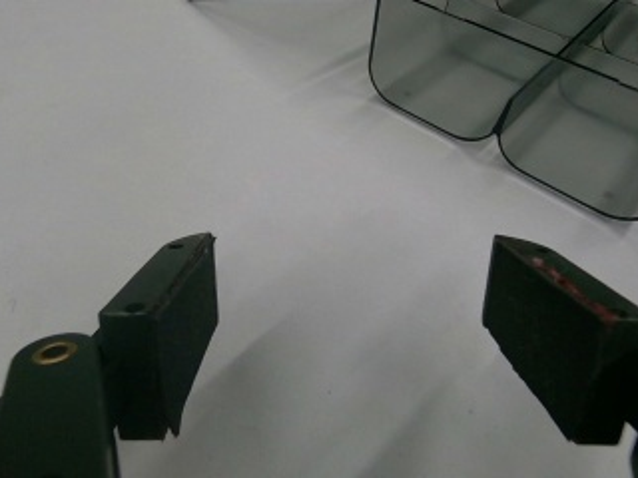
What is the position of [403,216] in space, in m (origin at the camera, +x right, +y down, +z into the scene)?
(0.028, -0.008, 0.146)

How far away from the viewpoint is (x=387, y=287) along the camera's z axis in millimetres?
129

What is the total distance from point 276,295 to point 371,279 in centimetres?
2.9

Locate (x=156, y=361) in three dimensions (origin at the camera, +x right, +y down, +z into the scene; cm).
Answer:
(-2.5, 1.9, 6.5)

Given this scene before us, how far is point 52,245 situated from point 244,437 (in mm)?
81

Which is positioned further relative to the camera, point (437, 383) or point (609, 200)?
point (609, 200)

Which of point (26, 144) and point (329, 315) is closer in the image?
point (329, 315)

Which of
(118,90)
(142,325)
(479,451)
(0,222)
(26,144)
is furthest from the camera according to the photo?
(118,90)

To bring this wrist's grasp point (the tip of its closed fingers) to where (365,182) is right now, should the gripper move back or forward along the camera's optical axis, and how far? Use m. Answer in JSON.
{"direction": "forward", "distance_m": 0.041}

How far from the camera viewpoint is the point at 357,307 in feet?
0.406

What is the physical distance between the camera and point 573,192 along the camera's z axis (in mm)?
156

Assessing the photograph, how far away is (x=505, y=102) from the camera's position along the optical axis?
5.99 inches

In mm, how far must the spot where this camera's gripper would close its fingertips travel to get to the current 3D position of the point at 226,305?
35

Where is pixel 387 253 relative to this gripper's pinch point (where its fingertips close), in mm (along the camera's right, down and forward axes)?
(14, -3, 23)

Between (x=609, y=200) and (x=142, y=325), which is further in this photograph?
(x=609, y=200)

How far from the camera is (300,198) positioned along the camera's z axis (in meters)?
0.147

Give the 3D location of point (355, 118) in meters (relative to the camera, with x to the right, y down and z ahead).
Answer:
(0.015, -0.049, 0.176)

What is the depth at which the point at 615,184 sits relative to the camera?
14.6 centimetres

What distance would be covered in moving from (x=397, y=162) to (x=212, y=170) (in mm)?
68

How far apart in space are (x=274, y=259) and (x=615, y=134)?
0.370 feet

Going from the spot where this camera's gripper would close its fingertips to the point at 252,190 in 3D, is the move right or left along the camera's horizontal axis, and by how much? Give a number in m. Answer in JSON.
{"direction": "left", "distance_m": 0.030}

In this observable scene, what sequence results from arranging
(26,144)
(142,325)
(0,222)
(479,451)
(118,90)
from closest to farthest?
(142,325) < (479,451) < (0,222) < (26,144) < (118,90)

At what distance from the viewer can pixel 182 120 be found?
16.6 cm

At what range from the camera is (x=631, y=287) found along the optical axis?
13.7cm

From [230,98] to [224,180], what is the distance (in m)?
0.047

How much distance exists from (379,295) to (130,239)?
0.077 metres

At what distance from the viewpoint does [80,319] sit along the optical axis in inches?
4.49
